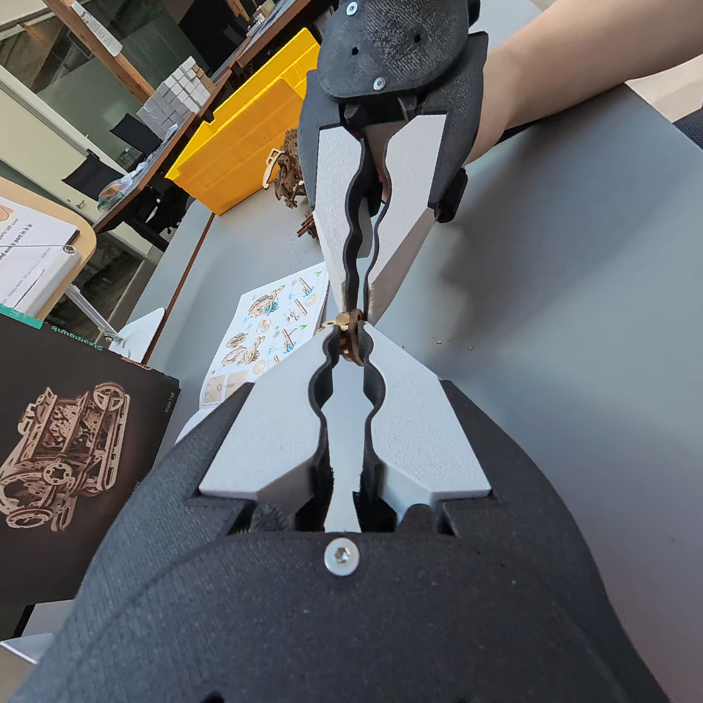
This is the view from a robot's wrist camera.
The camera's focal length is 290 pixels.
Operator: What's the z-distance of the spot at pixel [625, 148] from the camera?
Robot: approx. 7.6 in
Operator: What's the z-distance of the spot at pixel [679, 17] from the camera?
Robot: approx. 7.1 in
Operator: What's the z-distance of the spot at pixel [37, 525] from the camera?
Robot: approx. 8.7 in
